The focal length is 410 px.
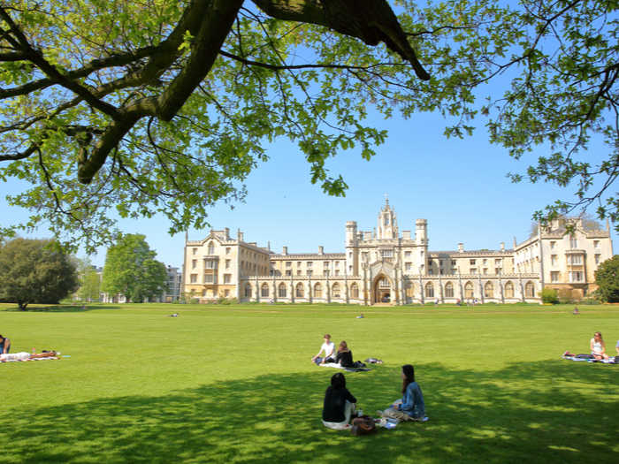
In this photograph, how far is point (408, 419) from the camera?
23.5 ft

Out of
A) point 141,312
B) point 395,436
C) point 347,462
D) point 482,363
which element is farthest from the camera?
point 141,312

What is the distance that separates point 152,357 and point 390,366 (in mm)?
8017

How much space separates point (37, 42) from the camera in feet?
27.1

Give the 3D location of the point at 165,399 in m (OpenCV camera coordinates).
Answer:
(-3.04, 3.55, 8.58)

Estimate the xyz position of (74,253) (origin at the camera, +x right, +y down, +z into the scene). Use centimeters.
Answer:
(-527, 48, 912)

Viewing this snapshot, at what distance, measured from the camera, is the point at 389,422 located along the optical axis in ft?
22.9

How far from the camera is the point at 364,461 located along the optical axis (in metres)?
5.52

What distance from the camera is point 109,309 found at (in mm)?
51438

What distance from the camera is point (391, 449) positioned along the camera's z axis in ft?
19.6

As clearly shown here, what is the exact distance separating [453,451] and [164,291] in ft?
260

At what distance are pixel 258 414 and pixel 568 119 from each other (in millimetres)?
8045

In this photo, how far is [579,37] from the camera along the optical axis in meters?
6.80

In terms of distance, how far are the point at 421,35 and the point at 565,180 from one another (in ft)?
12.7

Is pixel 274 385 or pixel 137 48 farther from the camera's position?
pixel 274 385

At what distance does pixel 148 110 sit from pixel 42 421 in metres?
5.78

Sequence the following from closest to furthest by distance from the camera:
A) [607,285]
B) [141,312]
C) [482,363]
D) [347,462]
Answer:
[347,462], [482,363], [141,312], [607,285]

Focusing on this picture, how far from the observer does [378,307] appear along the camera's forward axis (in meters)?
62.1

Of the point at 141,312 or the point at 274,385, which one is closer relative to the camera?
the point at 274,385

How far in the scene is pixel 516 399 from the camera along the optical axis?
8477mm

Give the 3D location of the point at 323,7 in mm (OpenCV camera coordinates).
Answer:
(147, -2401, 4340)

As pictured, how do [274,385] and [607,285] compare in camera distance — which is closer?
[274,385]

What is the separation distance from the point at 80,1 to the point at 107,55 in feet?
4.23
